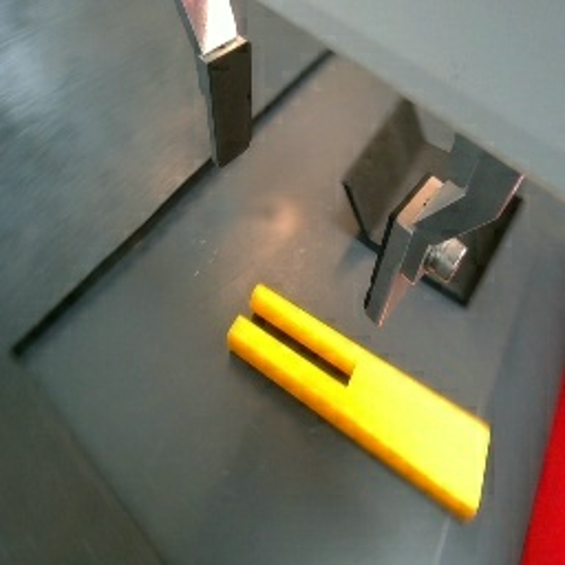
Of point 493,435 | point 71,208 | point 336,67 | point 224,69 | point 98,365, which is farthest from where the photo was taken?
point 336,67

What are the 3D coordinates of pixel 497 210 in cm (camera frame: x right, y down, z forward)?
(5.2, -1.3, 8.0)

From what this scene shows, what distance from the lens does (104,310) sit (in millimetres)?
242

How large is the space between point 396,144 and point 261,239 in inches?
5.14

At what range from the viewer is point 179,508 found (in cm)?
18.1

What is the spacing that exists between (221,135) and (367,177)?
0.149 meters

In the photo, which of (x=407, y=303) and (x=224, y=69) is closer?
(x=224, y=69)

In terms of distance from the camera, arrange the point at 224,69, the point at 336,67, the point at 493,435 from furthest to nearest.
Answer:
the point at 336,67
the point at 493,435
the point at 224,69

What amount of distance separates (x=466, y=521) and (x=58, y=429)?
222 mm

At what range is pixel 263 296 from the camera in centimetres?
22.9

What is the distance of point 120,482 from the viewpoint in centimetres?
18.7

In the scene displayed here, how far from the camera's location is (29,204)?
0.228 meters

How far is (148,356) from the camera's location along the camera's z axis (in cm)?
22.5

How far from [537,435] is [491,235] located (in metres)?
0.091

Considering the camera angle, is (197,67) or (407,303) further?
(407,303)

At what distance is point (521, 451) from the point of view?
0.194 m

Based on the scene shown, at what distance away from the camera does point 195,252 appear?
10.55 inches

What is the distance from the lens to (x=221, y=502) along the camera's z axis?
7.18 inches

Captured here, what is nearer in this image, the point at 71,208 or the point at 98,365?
the point at 98,365

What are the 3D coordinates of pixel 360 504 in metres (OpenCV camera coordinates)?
(0.045, 0.087, 0.182)

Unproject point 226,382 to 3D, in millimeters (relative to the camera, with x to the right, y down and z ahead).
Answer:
(-31, 46, 215)

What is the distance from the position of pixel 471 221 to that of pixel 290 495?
5.65 inches
